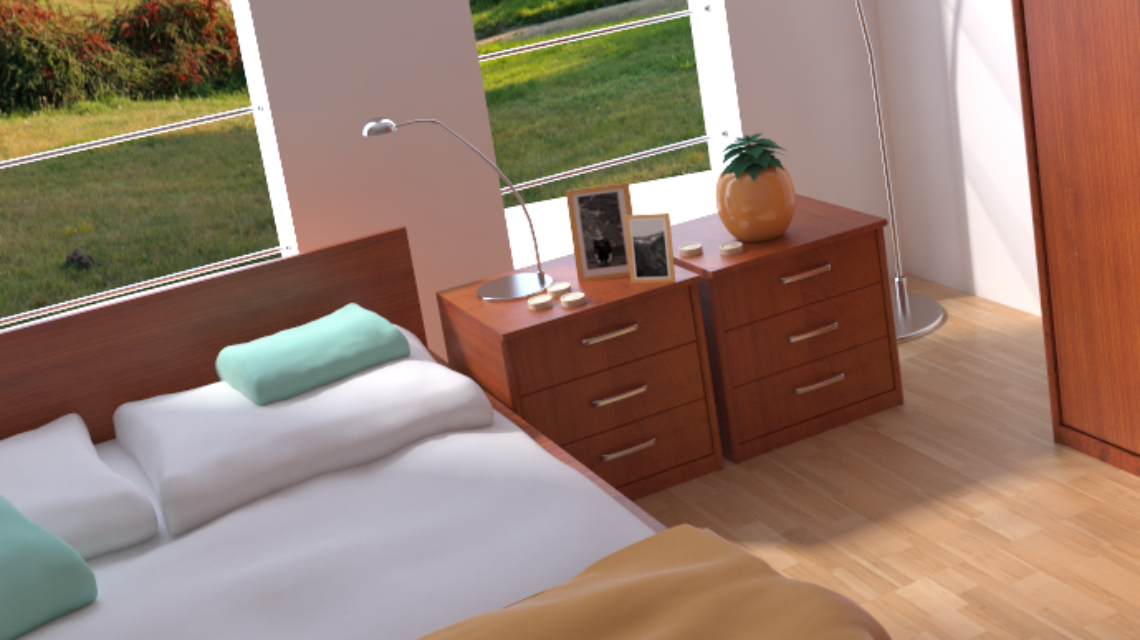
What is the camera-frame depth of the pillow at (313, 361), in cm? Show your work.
Opposite edges: (227, 383), (395, 324)
Real size across the line of sight ≈ 35.1 cm
Size in pixels = √((395 - 227)² + (383 - 324)²) = 178 px
Focal length ≈ 1470 px
Depth = focal length · real size / size in pixels = 1470 · 35.1 / 178 = 289.9 cm
